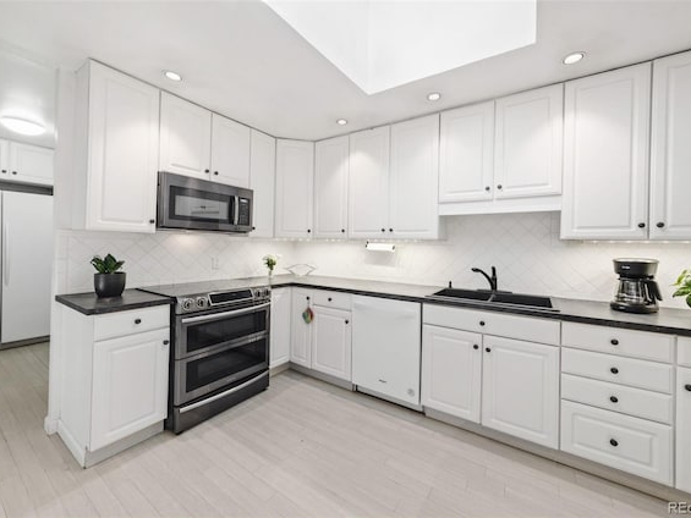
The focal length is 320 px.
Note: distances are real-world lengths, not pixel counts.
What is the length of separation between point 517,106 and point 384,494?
269cm

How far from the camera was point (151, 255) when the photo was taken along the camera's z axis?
2766 millimetres

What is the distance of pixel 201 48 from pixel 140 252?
1.67 metres

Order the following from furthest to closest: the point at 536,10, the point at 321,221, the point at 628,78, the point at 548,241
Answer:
the point at 321,221 > the point at 548,241 > the point at 628,78 > the point at 536,10

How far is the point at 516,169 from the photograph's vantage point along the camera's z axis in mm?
2305

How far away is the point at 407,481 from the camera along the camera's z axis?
181 centimetres

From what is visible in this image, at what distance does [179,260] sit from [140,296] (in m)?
0.72

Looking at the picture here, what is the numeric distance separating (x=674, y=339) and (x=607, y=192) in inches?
37.1

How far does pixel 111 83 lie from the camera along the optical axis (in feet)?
7.15

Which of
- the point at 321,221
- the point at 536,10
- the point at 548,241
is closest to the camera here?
the point at 536,10

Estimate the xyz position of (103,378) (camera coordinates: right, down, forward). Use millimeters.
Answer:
(-1436, 709, 1934)

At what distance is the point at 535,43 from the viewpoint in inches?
68.8

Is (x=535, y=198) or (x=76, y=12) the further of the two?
(x=535, y=198)

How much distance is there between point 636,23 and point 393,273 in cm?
241

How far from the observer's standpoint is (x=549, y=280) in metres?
2.44

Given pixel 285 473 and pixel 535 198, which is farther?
pixel 535 198

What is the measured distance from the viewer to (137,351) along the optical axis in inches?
81.7

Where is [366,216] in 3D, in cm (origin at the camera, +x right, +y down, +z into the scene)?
(21, -42, 311)

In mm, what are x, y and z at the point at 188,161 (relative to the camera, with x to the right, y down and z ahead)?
(-1277, -797, 2640)

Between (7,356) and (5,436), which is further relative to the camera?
(7,356)

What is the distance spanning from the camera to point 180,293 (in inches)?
90.9

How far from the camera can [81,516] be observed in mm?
1581

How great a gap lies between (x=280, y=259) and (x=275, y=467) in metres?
2.39
